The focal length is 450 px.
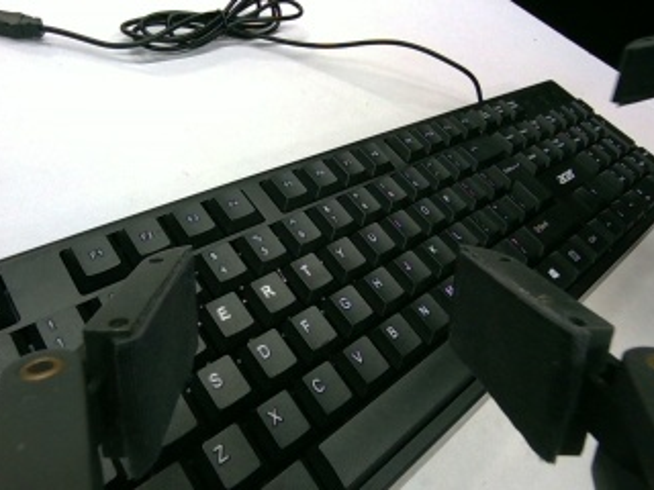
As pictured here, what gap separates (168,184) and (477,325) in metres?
0.15

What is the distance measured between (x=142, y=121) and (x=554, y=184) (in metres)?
0.24

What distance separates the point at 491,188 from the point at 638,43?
0.09m

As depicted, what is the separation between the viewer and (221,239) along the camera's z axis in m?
0.17

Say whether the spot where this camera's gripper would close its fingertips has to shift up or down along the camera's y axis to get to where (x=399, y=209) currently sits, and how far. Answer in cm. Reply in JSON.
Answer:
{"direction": "up", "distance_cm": 2.5}

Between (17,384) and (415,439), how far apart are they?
0.412 feet

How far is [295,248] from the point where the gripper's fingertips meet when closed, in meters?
0.06

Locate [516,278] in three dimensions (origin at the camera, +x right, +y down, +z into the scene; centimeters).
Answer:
(3.6, 0.6, 8.8)

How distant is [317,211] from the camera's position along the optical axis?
0.622 feet

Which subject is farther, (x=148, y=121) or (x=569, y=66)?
(x=569, y=66)

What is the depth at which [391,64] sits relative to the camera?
34.6 centimetres

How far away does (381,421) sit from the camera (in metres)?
0.14

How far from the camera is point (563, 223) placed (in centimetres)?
24.9

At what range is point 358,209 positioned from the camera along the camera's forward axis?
7.80 inches

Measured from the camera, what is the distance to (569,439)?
0.07 m

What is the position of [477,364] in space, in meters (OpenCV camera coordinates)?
(0.032, 0.025, 0.097)

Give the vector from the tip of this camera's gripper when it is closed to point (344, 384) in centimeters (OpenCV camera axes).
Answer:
(0.5, 3.9, 3.4)

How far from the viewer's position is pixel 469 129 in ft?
0.90

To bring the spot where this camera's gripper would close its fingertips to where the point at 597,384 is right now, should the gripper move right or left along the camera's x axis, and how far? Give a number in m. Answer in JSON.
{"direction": "right", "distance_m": 0.041}

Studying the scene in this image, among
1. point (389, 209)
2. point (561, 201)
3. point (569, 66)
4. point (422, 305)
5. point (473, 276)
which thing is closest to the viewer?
point (473, 276)

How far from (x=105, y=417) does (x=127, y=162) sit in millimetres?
162

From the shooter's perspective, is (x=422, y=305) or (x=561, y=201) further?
(x=561, y=201)

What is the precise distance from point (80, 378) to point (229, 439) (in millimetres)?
74

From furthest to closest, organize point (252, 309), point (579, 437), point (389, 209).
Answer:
point (389, 209) > point (252, 309) > point (579, 437)

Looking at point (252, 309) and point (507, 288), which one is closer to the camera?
point (507, 288)

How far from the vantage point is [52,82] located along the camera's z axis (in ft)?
0.71

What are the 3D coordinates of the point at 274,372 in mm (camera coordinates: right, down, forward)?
(-17, 41, 140)
